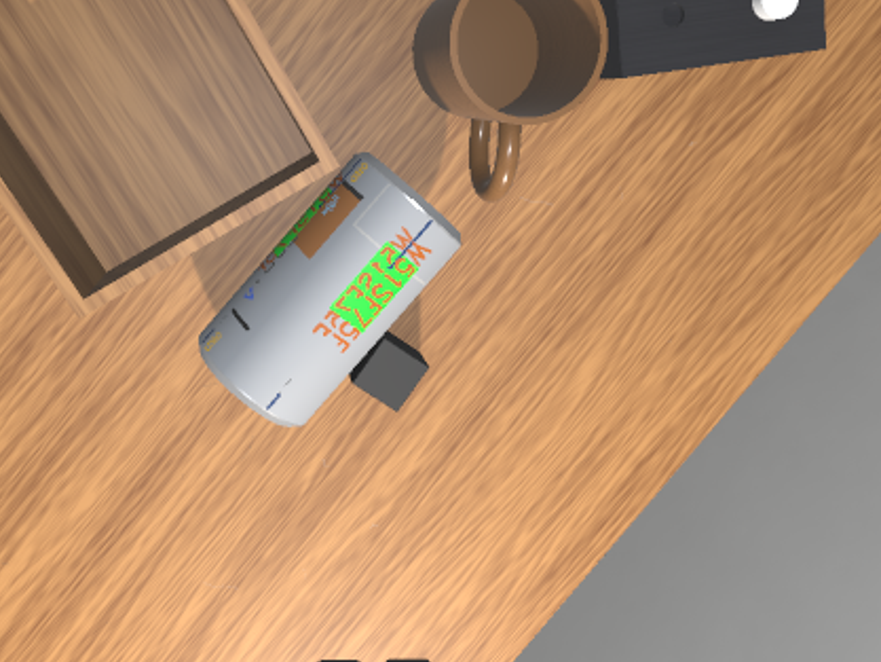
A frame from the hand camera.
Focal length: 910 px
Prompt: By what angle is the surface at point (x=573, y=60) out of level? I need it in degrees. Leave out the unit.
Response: 90

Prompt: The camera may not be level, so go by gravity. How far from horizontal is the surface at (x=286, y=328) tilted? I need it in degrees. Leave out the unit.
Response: 17

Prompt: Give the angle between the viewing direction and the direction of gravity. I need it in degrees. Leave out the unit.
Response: 19

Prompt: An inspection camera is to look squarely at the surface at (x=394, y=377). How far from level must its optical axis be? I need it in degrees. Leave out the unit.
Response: 90

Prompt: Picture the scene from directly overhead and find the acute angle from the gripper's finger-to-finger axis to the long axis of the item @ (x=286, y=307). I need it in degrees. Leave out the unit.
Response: 48

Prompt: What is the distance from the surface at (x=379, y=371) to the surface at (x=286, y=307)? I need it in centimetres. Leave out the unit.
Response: 7.1

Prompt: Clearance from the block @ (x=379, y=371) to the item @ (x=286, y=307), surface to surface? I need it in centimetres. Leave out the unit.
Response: 0.5

